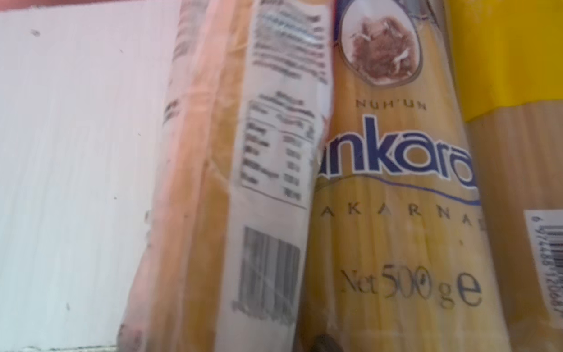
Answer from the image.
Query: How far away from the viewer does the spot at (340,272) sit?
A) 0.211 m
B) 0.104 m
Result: B
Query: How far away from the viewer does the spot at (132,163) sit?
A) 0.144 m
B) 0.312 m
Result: A
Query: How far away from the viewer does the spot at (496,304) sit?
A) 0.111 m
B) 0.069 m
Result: A
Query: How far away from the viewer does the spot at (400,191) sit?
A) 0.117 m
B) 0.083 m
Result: A
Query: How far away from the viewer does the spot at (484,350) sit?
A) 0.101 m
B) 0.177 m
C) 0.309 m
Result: A
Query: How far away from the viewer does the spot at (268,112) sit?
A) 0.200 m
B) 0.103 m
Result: B
